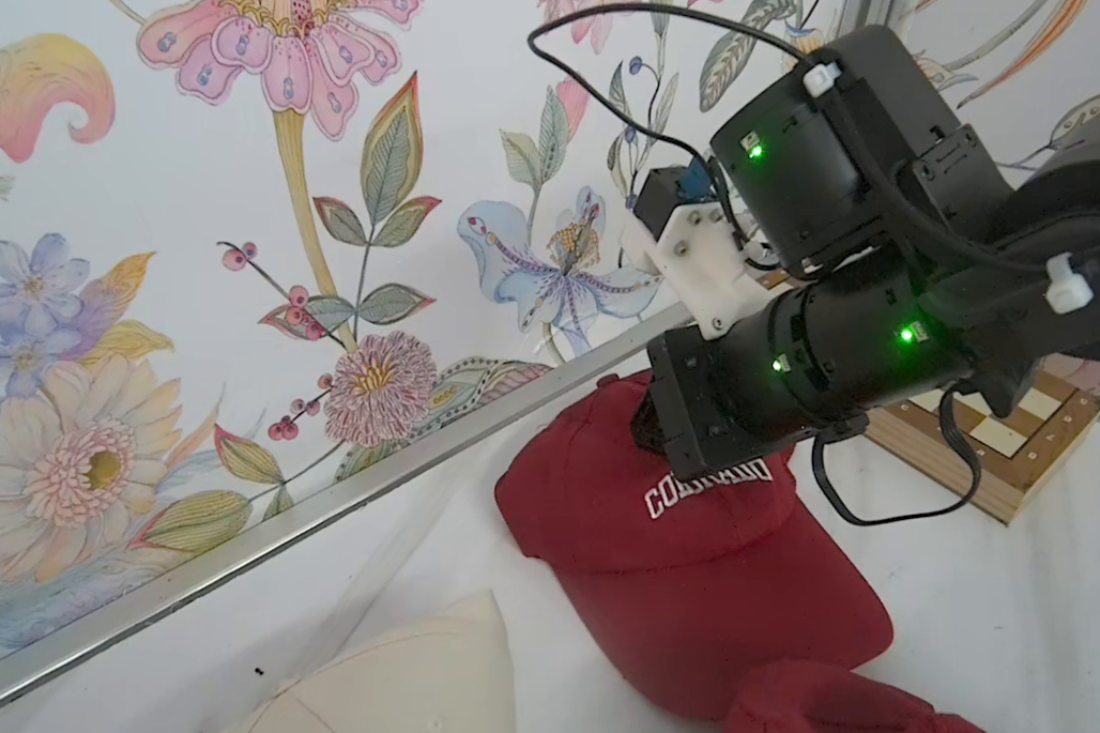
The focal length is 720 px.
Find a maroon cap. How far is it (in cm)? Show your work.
Position in the image: (712, 584)
Edges: (592, 635), (792, 476)
Apparent size = sqrt((792 - 592)^2 + (635 - 476)^2) = 256 px
True size ≈ 14.7 cm
Distance = focal length * true size / apparent size = 720 * 14.7 / 256 = 41.3 cm
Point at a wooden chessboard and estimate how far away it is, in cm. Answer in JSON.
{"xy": [1025, 442], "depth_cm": 46.3}
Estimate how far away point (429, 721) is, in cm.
27.2
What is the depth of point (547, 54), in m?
0.47
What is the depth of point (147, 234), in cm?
37.0
